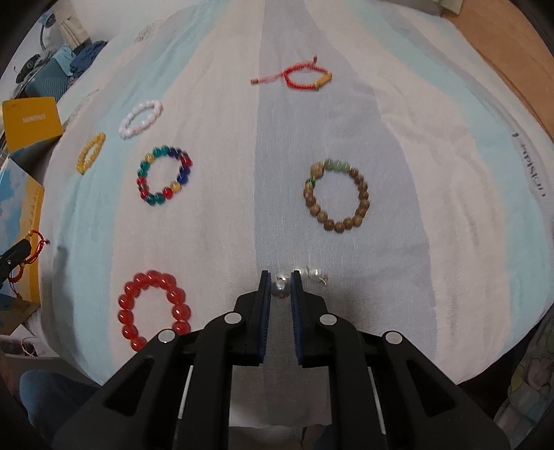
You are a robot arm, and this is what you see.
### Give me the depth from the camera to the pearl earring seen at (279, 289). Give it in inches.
5.6 inches.

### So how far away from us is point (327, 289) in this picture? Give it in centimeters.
14.6 centimeters.

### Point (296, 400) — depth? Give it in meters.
0.118 meters.

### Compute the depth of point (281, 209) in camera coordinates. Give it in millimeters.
167 millimeters.

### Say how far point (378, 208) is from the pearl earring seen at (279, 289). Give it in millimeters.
103 millimeters.

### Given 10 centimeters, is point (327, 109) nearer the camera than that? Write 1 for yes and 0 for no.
0

